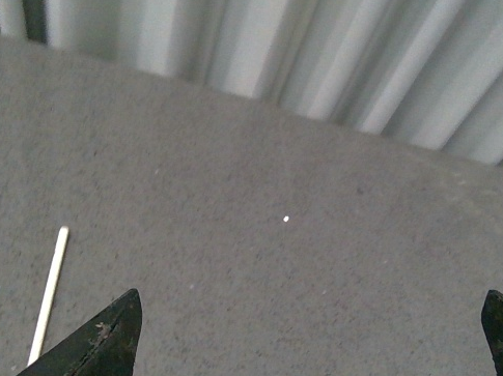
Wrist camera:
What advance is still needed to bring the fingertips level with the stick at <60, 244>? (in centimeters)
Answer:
20.9
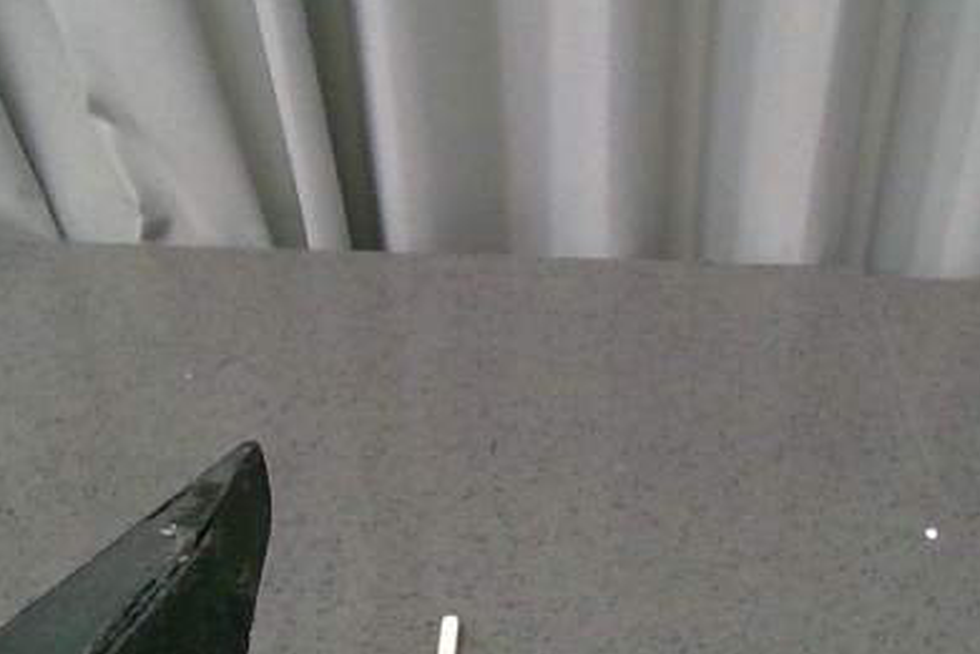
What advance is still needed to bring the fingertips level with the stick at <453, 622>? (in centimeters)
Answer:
21.2
